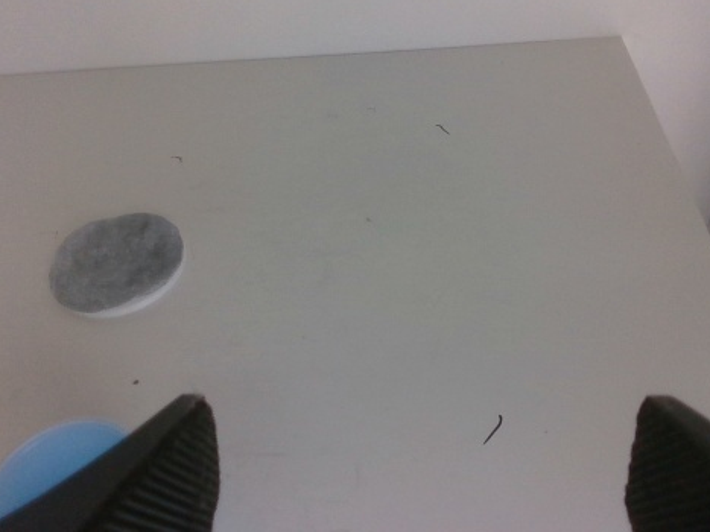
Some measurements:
Query: Is a rightward sweep from the image centre the one that risks meeting the cup?
Result: no
Query: To move the cup off the picture by the shortest route, should it be slid right or left?
Result: left
